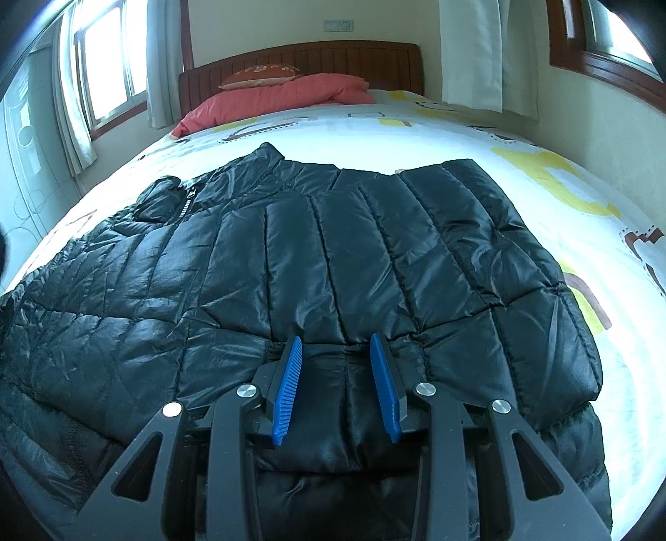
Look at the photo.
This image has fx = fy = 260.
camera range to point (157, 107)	101.2 cm
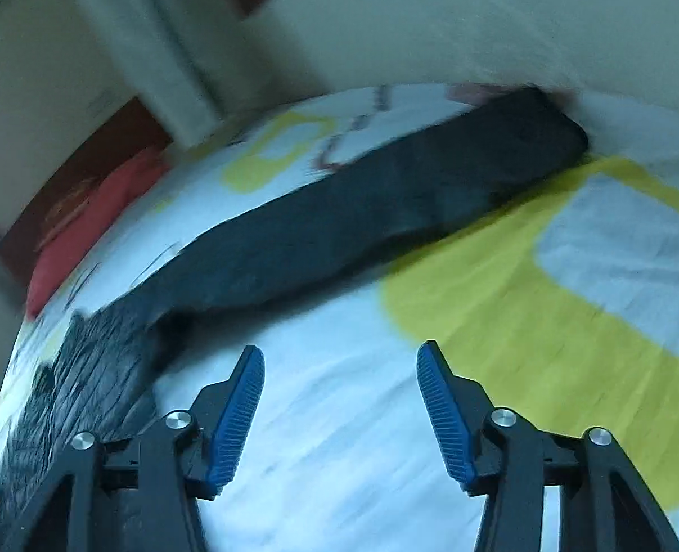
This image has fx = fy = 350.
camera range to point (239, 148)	83.2 cm
